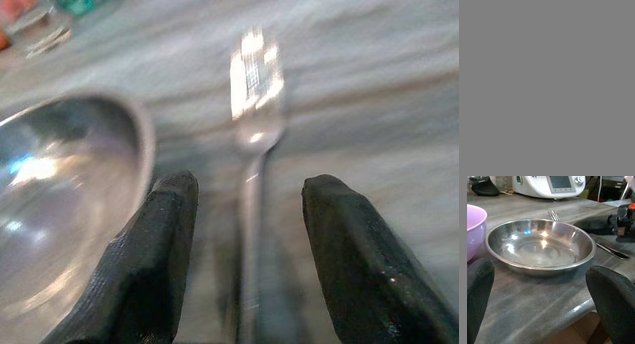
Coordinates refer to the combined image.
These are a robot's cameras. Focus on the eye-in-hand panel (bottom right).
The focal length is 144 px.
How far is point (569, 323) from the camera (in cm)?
14.0
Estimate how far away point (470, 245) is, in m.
0.153
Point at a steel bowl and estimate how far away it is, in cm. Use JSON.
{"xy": [539, 248], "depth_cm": 24.1}
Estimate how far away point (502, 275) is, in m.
0.187
